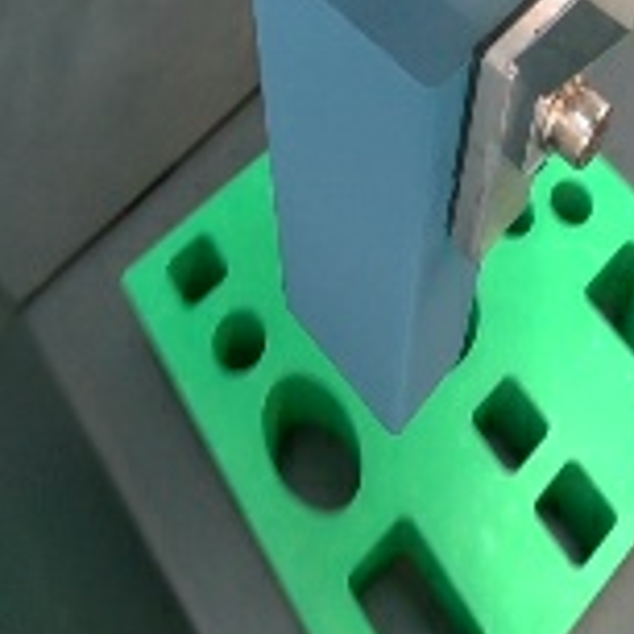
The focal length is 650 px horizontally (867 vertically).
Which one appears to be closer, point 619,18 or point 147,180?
point 619,18

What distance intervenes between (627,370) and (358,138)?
0.22m

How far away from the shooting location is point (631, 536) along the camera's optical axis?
272 millimetres

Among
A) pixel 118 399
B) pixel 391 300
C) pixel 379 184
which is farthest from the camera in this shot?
pixel 118 399

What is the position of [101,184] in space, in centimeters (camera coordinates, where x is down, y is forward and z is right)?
(-6.2, 40.1, -13.2)

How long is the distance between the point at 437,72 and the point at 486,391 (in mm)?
208

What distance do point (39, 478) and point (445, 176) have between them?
0.24m

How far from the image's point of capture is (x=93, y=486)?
333mm

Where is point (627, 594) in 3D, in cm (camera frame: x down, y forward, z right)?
(10.0, 31.0, 14.9)

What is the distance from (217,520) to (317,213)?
0.21m

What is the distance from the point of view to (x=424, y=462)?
291mm

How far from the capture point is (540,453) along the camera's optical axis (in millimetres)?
287

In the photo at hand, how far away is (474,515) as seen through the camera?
0.922 ft

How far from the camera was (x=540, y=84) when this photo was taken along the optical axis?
0.348 ft

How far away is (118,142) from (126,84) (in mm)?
27

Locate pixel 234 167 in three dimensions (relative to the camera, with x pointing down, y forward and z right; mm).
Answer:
(-73, 420, -53)

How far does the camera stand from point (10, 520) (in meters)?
0.26

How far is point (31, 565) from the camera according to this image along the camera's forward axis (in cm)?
25.6

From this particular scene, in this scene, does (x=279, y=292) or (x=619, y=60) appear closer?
(x=279, y=292)

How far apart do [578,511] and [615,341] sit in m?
0.06

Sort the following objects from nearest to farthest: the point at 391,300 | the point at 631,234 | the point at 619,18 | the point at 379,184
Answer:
the point at 619,18 < the point at 379,184 < the point at 391,300 < the point at 631,234

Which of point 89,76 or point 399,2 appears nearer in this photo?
point 399,2

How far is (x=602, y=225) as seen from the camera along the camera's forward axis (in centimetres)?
32.4
